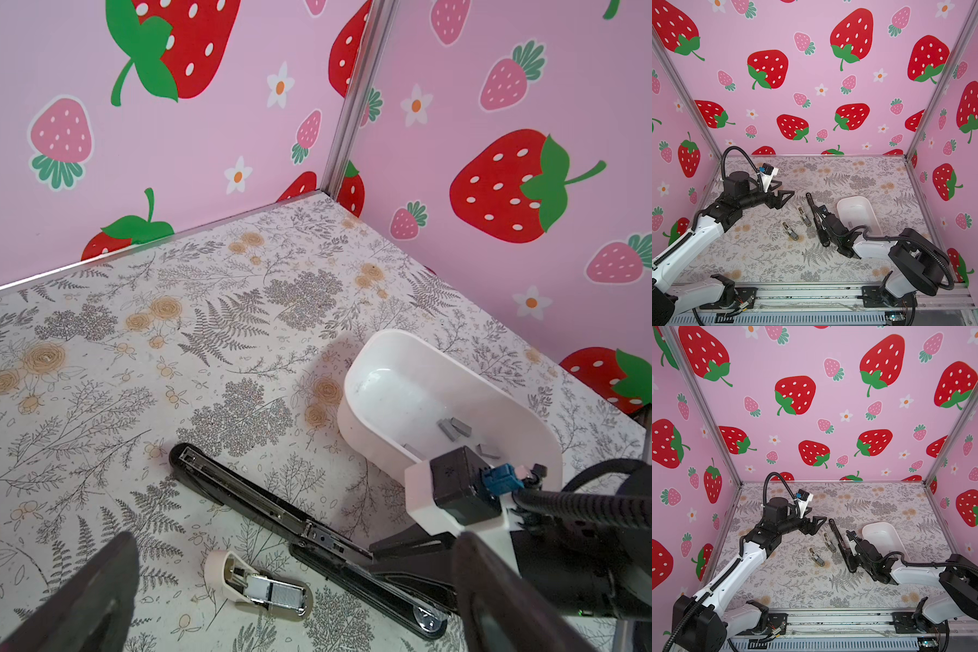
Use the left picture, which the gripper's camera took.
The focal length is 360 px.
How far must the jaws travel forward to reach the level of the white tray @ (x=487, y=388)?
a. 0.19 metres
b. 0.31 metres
b. 0.31 metres

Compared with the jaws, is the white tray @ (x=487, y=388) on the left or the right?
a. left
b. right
b. right

